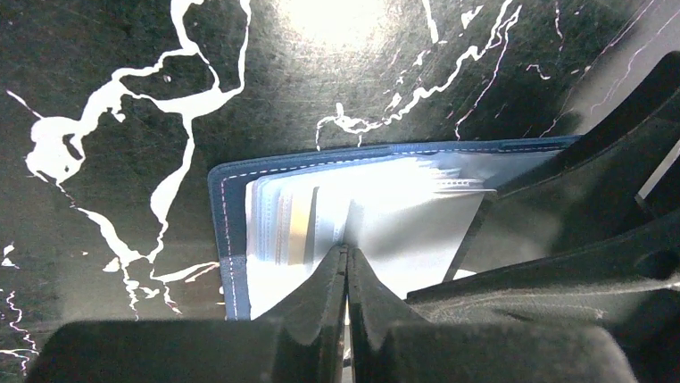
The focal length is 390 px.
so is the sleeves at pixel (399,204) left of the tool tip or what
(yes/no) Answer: no
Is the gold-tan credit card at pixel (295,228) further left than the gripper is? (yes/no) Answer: yes
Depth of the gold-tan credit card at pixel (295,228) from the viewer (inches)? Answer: From where the picture was taken, the gold-tan credit card at pixel (295,228) is about 5 in away.
